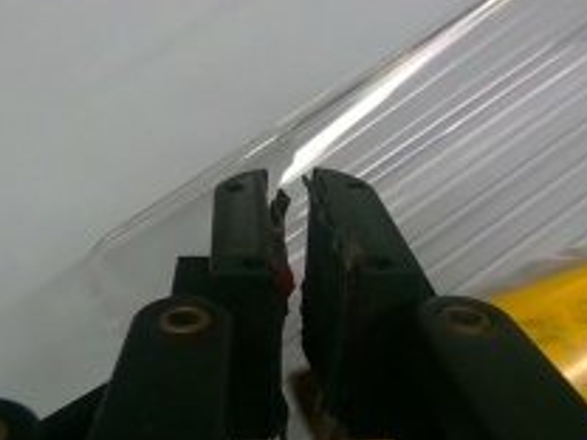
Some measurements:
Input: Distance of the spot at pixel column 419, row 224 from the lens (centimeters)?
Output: about 22.1 centimeters
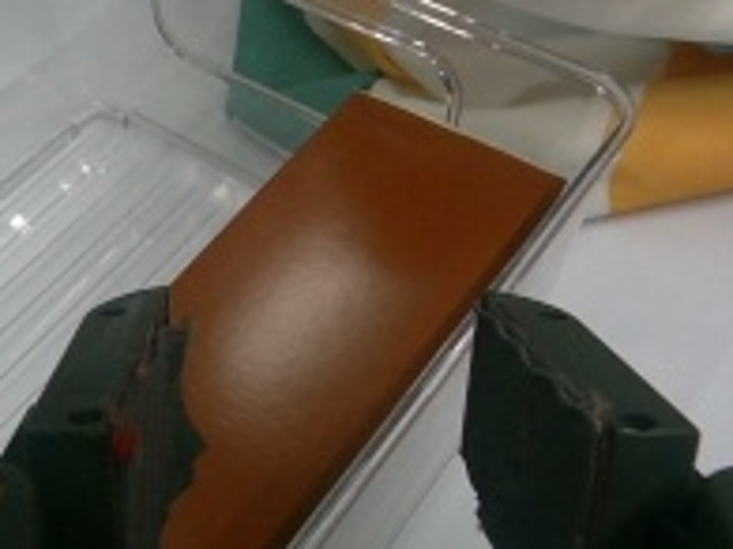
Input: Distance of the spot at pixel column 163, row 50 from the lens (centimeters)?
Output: about 27.7 centimeters
